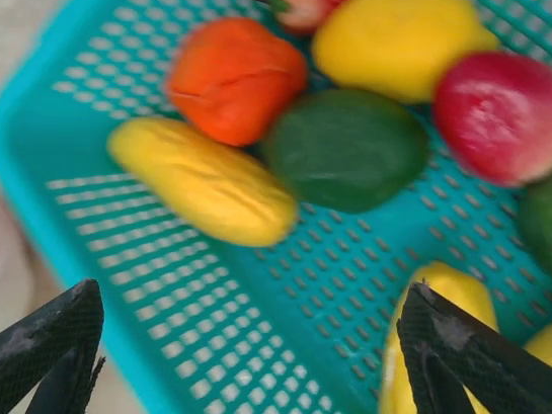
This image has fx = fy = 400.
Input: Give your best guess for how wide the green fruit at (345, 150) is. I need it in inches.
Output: Approximately 2.6 in.
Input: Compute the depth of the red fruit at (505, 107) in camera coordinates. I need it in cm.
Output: Maybe 17.4 cm.
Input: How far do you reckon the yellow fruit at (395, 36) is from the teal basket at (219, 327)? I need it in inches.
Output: Around 6.8 in.
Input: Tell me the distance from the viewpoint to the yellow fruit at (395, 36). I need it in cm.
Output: Looks like 19.1 cm.
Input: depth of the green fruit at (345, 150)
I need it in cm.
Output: Approximately 19.3 cm.
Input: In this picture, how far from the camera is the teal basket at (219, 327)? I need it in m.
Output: Approximately 0.211 m.
